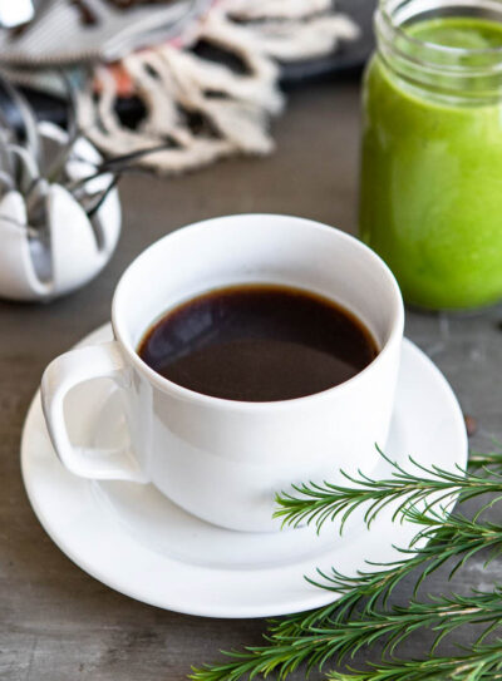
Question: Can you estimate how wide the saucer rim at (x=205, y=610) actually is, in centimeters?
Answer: around 13.0 cm

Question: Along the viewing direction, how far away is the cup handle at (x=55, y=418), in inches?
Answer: around 18.1 in

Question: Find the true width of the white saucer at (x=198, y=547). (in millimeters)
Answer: around 138 mm

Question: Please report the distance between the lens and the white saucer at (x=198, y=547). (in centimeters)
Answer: around 47.7 cm

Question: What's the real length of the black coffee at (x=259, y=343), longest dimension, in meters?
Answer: around 0.081 m

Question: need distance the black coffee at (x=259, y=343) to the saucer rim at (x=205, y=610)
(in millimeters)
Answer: around 102 mm

